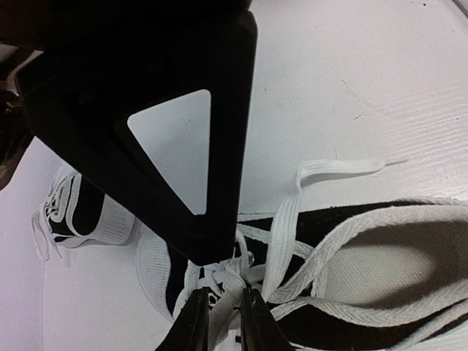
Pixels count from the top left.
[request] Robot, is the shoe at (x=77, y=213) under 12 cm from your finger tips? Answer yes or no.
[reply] No
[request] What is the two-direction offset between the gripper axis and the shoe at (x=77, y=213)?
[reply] Left by 14.7 cm and down by 4.0 cm
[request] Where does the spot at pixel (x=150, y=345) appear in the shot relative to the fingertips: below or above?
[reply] Below
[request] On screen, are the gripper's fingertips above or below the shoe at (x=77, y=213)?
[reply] Below
